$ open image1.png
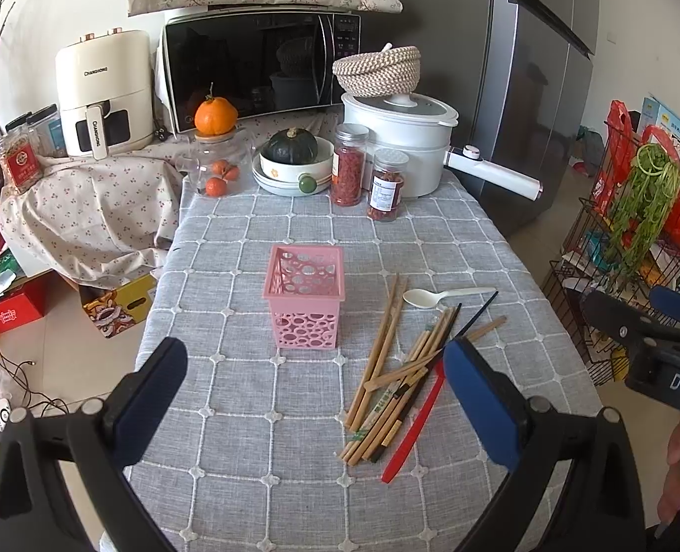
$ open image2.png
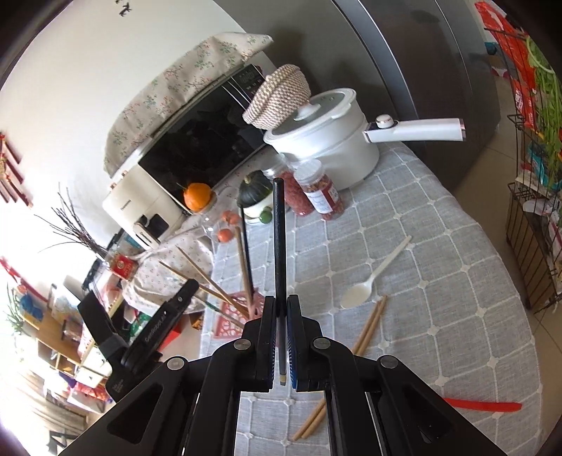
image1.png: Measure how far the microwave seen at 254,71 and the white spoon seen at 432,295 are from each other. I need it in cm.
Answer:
The distance is about 55 centimeters.
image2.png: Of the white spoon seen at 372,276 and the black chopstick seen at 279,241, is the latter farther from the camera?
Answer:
no
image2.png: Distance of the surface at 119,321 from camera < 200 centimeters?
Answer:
yes
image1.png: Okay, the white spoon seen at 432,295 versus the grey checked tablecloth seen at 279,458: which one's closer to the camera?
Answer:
The grey checked tablecloth is closer to the camera.
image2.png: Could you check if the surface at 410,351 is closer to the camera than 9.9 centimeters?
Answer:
no
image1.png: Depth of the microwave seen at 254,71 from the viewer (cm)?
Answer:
Roughly 51 centimeters from the viewpoint.
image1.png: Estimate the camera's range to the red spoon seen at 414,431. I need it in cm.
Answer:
It's 26 centimeters away.
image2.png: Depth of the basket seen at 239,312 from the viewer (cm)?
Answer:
Close to 33 centimeters.
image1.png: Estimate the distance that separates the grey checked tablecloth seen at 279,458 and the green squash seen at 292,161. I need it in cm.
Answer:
Straight line: 48 centimeters.
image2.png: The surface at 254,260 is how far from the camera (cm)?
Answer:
51 centimeters from the camera.
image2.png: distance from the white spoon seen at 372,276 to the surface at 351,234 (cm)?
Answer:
Around 11 centimeters, point to point.
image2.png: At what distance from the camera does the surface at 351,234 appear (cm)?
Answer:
It's roughly 39 centimeters from the lens.
